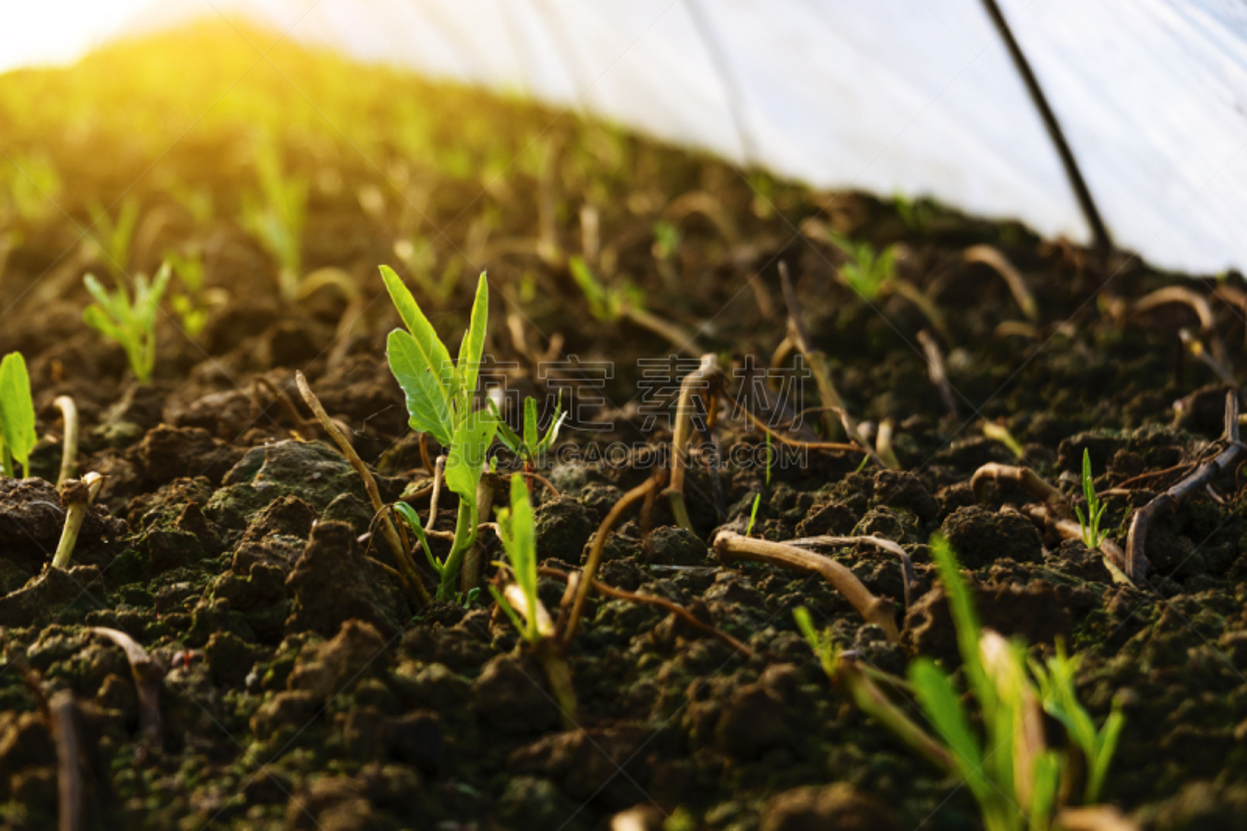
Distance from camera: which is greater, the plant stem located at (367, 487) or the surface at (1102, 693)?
plant stem located at (367, 487)
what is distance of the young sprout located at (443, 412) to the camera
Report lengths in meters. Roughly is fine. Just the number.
0.33
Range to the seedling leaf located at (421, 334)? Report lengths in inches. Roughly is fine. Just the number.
13
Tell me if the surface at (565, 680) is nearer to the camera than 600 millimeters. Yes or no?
yes
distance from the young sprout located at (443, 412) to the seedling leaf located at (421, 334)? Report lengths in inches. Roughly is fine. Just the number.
1
